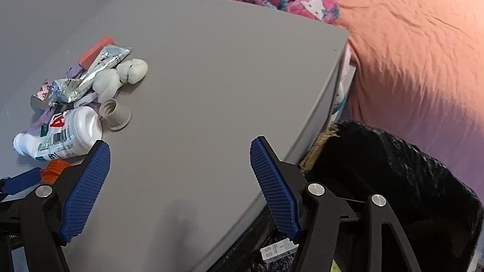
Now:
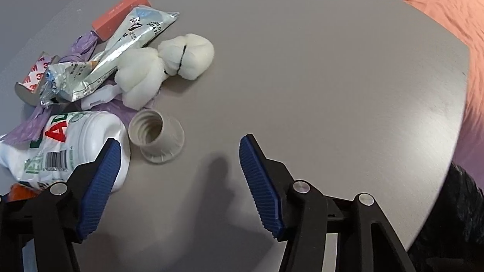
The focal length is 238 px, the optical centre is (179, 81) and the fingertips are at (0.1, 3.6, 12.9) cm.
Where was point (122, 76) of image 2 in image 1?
[96, 84]
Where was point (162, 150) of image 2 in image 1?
[118, 121]
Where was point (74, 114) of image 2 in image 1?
[67, 111]
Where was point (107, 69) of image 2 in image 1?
[88, 84]
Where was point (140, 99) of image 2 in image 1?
[106, 97]
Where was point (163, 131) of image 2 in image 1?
[116, 109]
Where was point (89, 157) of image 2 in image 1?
[79, 130]
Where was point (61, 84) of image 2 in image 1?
[62, 90]
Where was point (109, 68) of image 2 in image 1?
[90, 83]
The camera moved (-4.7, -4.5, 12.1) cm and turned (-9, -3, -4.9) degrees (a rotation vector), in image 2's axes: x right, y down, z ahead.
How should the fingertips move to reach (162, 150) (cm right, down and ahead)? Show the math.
In image 1: (118, 121)
Lens distortion: small
Corrected for the turn = (118, 121) rotated by (9, 3, 4.9) degrees = (130, 78)
Disparity in y = 78 - 150 = -72 px
Pixels from centre = 78 - 81 = -3 px
Depth = (focal length * move down - pixels from centre * move ahead) / disparity = (238 * (-4.5) - (-3) * 12.1) / (-72) = (-1071 - (-36.3)) / (-72) = -1034.7 / (-72) = 14.4 cm
Right of the camera = (x - centre x) * depth / focal length = (162 - 179) * 14.4 / 238 = -1.0 cm
Down from the camera = (y - centre y) * depth / focal length = (150 - 81) * 14.4 / 238 = 4.2 cm
From the fingertips = (right, down, depth) - fingertips = (-1.0, 4.2, 14.4) - (0.1, 3.6, 12.9) = (-1.1, 0.6, 1.5) cm
If I closed now, would that point be between the fingertips? maybe
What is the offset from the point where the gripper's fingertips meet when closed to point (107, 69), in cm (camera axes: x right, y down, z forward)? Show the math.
In image 1: (88, 84)
Lens distortion: small
Corrected for the turn = (88, 84) rotated by (9, 3, 4.9) degrees = (103, 39)
Disparity in y = 39 - 69 = -30 px
Pixels from centre = 39 - 81 = -42 px
Depth = (focal length * move down - pixels from centre * move ahead) / disparity = (238 * (-4.5) - (-42) * 12.1) / (-30) = (-1071 - (-508.2)) / (-30) = -562.8 / (-30) = 18.8 cm
Right of the camera ~ -5.9 cm
Down from the camera ~ -1.0 cm
From the fingertips = (right, down, depth) - fingertips = (-5.9, -1.0, 18.8) - (0.1, 3.6, 12.9) = (-6.0, -4.6, 5.9) cm
If I closed now, would that point be between the fingertips? no
